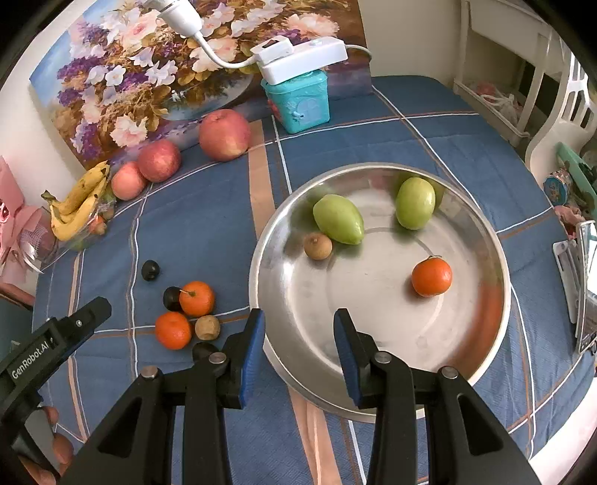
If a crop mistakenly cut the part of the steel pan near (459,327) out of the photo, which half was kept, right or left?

Left

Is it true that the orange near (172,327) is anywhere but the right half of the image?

Yes

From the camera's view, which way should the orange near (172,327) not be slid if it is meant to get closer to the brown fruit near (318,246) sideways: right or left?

Left

